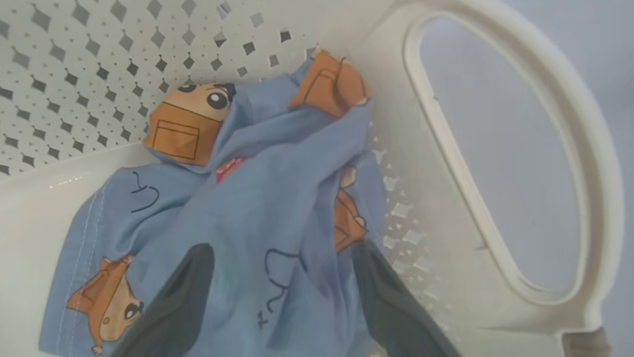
### If I drew a straight line from the clothes at [266, 185] to the side handle at [531, 125], how long would it be? (Unit: cm)
36.6 cm.

### Depth estimate for the clothes at [266, 185], please. (Unit: cm)
10.4 cm.

### Along the viewing direction, how far away is the spot at pixel [163, 338]? (Unit: cm)
6.7 cm.

### So how far away from us is the side handle at [531, 125] in this picture? (Unit: cm)
36.9 cm.

